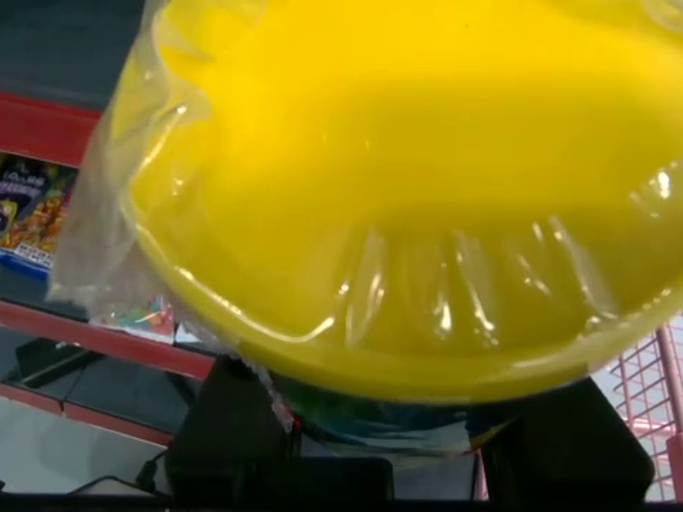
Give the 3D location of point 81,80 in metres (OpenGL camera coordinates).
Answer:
(-0.173, 0.118, -0.313)

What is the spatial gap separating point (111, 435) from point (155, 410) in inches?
6.73

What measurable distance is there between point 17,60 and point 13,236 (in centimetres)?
47.2

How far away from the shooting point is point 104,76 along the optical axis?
1.039ft

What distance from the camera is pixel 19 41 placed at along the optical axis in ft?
1.119

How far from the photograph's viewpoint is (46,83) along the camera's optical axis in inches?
12.22

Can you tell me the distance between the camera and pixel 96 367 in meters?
1.029

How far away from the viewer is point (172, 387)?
39.62 inches

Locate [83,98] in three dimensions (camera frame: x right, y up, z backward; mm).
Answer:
(-166, 101, -303)

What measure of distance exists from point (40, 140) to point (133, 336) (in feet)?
1.286

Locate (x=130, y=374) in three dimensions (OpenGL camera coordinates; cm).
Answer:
(-45.8, -25.9, -102.2)

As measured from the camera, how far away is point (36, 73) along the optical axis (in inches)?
12.49

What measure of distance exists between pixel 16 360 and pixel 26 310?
45.9 centimetres

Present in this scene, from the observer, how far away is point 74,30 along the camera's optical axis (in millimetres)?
353

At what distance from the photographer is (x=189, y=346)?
64.9cm

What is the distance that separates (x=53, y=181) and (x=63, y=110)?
1.800 ft

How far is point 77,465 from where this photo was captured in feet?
3.386
